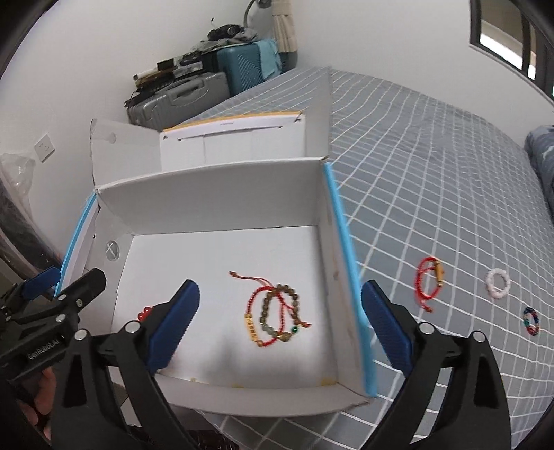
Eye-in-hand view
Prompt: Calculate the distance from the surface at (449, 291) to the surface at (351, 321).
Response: approximately 0.214 m

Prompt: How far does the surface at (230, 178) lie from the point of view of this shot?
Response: approximately 0.237 m

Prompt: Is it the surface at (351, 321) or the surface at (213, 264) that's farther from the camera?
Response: the surface at (213, 264)

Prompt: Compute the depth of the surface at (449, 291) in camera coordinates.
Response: approximately 0.230 m

